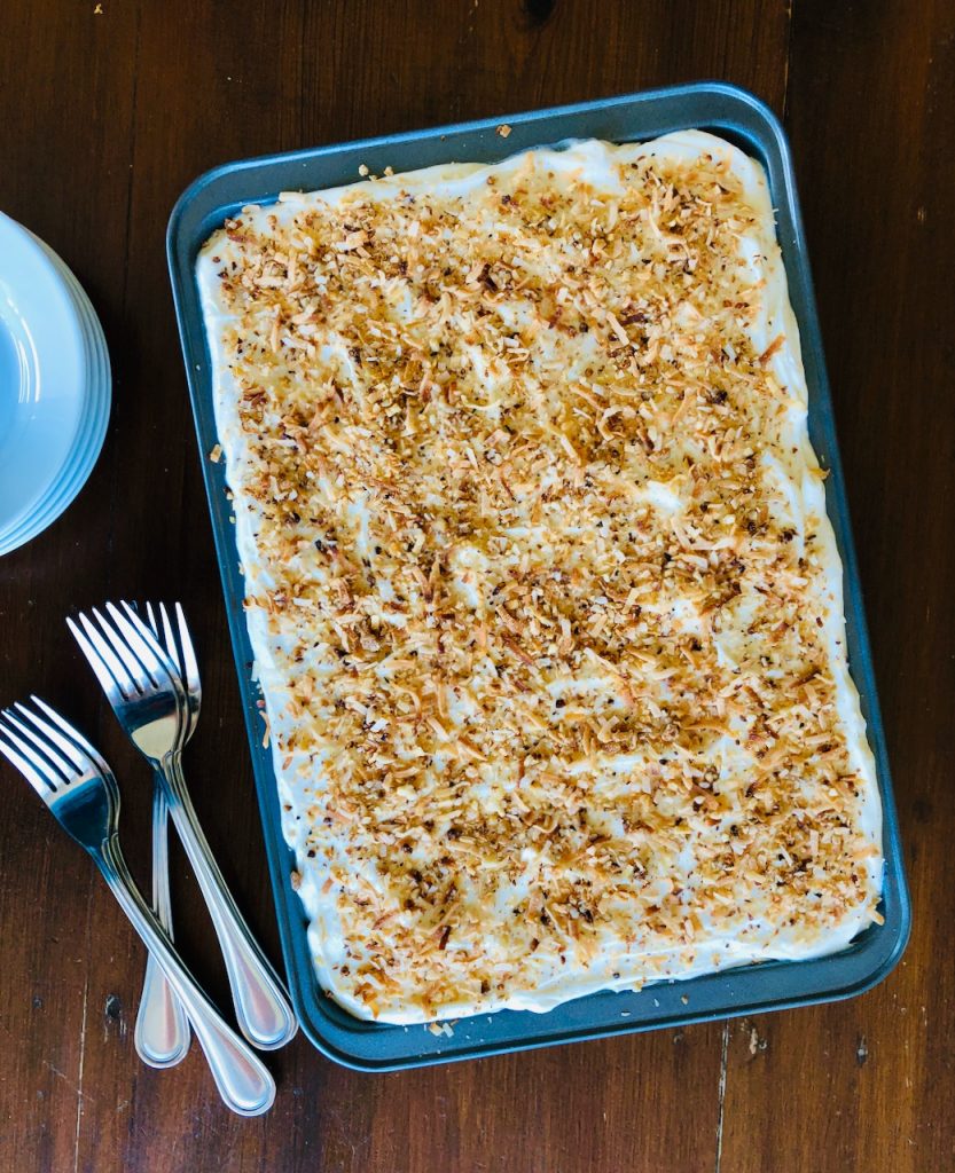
Question: Distance, the fork tine seen at (101, 658) to the spot at (406, 576)? Answer in a sentence.
Answer: It's about 14.3 cm.

Question: Distance of the fork handle seen at (232, 929) relative to the metal baking pan seen at (491, 146)? Answer in a sentence.
Answer: That's roughly 34.7 cm.

Question: Kindly provide the distance between the spot at (668, 250) and the silver fork seen at (155, 988). Tell me briefly.
Answer: Around 38.1 cm.

Question: Not the pixel distance, the real one: how far is the spot at (890, 188) from the spot at (492, 658)? Tell me briefly.
Answer: Estimated: 27.0 cm.

Question: How far away from the viewer does the fork handle seen at (232, 929) sit? Tell me briefly.
Answer: 63.9 cm.

